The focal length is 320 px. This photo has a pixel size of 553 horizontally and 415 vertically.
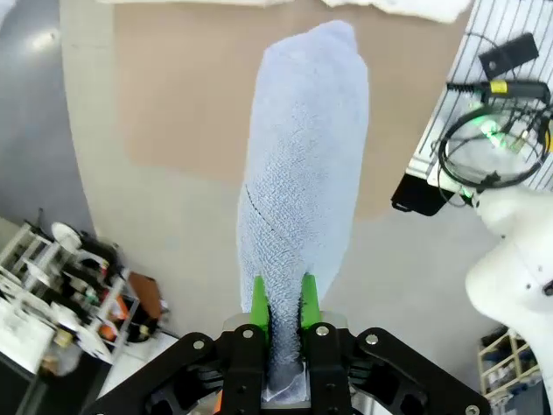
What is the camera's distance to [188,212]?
2.012 metres

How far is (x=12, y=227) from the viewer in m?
2.725

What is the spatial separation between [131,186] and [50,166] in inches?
31.60

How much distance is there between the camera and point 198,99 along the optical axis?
55.0cm

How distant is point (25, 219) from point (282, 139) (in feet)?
11.566

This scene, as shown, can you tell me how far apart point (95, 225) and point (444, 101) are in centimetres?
255.8

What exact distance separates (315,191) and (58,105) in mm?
2156

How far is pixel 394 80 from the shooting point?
18.32 inches

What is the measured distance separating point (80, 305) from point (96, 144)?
129.7 centimetres

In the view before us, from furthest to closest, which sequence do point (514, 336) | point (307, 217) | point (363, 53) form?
point (514, 336) > point (363, 53) > point (307, 217)

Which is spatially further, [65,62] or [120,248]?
[120,248]

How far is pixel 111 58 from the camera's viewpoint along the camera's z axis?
4.546 ft

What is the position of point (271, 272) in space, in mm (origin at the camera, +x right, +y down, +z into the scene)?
(-2, 30, 142)

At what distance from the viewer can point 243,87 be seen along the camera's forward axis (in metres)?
0.523

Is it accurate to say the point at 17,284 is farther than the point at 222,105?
Yes

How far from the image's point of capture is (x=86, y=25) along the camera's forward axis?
126.9cm

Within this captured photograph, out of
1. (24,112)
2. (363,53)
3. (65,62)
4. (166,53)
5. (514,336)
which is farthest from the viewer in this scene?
(514,336)

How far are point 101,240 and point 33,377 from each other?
7.343ft

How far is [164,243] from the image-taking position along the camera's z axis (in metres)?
2.275

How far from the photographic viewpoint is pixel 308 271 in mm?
148

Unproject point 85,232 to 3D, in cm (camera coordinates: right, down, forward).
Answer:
(-167.5, 21.3, 243.1)

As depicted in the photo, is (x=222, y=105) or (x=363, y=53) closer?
(x=363, y=53)

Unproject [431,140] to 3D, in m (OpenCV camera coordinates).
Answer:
(0.358, -0.155, 0.663)
